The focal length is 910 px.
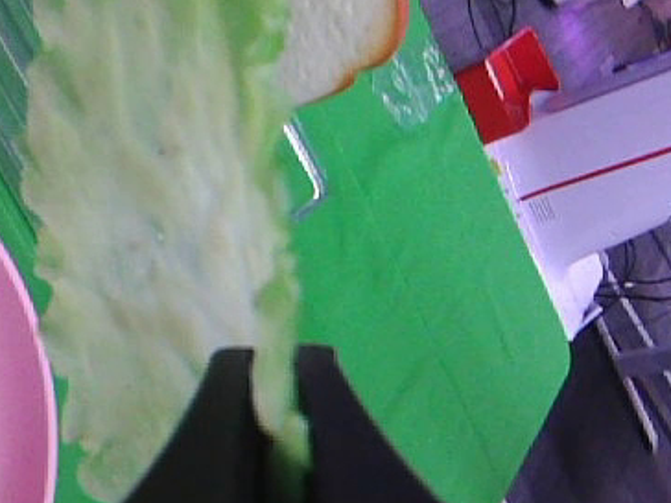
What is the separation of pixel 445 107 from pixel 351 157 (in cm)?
15.1

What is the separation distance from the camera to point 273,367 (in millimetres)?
109

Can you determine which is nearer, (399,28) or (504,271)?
(399,28)

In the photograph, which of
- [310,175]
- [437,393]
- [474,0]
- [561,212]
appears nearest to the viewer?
[310,175]

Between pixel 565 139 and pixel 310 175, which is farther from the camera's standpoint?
pixel 565 139

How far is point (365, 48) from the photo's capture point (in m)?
0.37

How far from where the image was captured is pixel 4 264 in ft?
0.96

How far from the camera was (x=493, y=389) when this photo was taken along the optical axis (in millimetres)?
611

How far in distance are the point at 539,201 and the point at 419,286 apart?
1.37 meters

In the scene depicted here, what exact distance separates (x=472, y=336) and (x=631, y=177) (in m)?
1.29

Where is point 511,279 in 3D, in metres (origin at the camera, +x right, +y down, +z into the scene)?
(0.128, 0.019, 0.683)

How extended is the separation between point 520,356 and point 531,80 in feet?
4.67

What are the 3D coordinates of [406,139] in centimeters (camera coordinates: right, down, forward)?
(4.8, -7.6, 61.2)

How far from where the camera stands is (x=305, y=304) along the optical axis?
1.553 feet

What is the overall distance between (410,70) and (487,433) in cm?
24.9

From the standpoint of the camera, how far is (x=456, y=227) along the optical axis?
2.084 ft

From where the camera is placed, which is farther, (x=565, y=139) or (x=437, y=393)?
(x=565, y=139)

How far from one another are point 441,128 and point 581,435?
1.95m

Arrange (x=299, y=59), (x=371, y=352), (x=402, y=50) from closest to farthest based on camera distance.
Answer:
(x=299, y=59) < (x=371, y=352) < (x=402, y=50)

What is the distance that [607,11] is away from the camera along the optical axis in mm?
3777

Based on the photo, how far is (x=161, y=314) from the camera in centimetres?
13.4

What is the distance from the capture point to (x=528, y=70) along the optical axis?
1968 mm

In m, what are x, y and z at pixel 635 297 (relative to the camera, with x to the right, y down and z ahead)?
(0.960, 0.142, 3.056)
